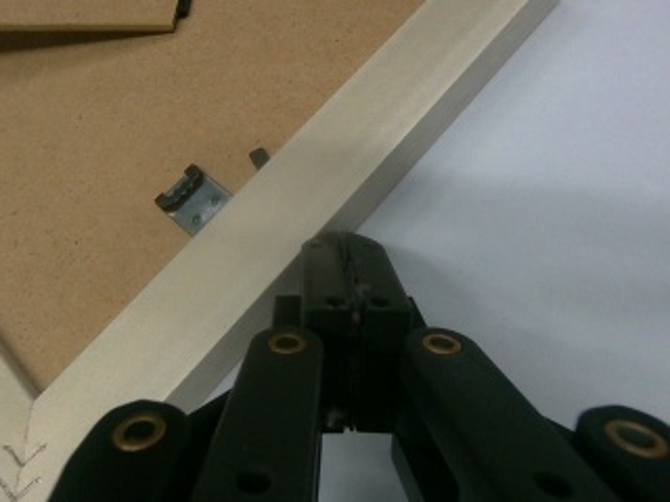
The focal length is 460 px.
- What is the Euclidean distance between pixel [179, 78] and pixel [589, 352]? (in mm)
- Approximately 174 mm.
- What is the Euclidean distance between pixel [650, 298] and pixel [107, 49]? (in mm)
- Approximately 224 mm.
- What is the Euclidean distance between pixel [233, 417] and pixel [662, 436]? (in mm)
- Approximately 52 mm.
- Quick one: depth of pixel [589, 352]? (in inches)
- Approximately 5.2 in.
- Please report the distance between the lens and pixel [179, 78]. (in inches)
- Approximately 7.2 in.
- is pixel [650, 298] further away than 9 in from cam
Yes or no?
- No.
